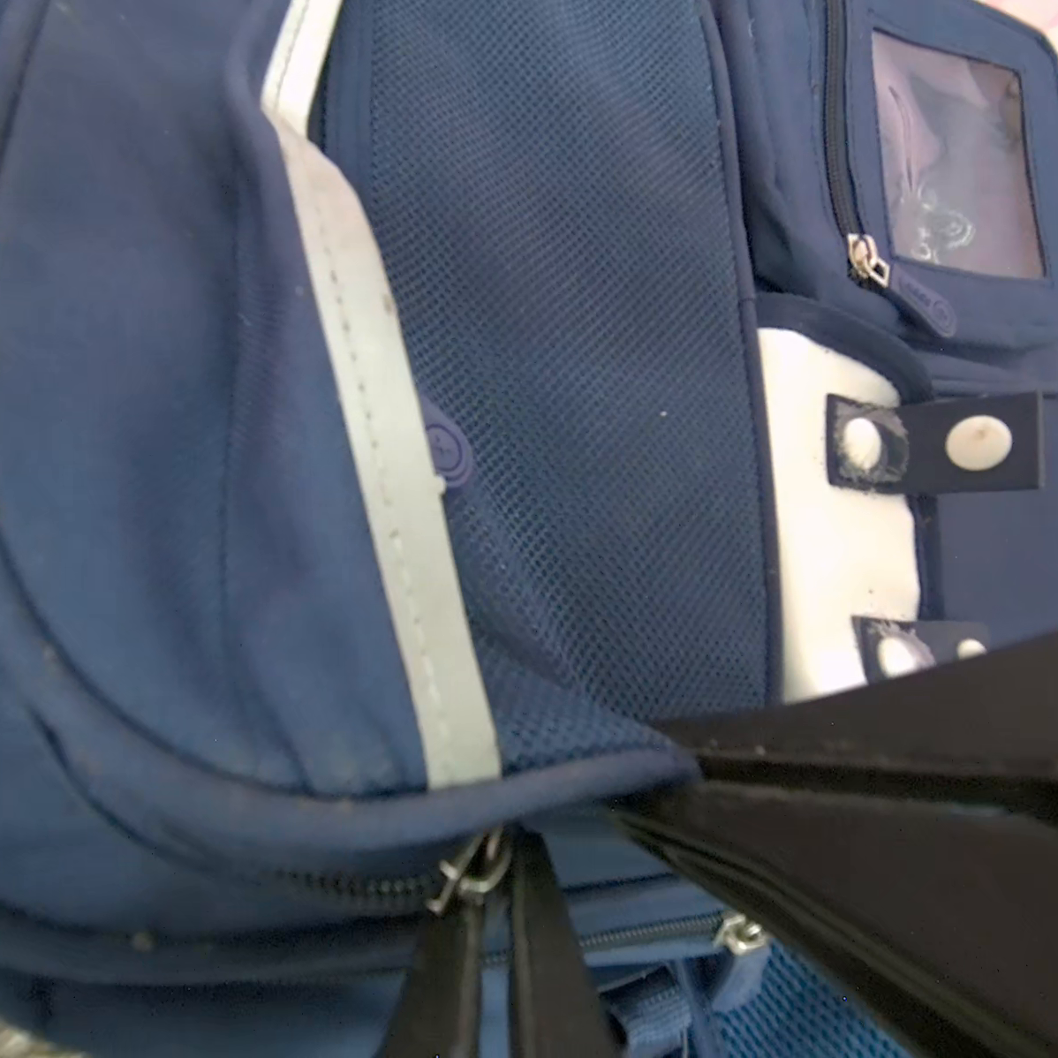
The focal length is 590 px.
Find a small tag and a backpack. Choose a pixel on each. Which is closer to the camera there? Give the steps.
Small tag: at (944, 445), depth ≈ 17.3 cm
Backpack: at (361, 401), depth ≈ 7.2 cm
Depths: 7.2 < 17.3
Answer: backpack
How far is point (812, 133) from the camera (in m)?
0.197
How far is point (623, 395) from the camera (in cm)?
13.2
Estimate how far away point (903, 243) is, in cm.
20.8
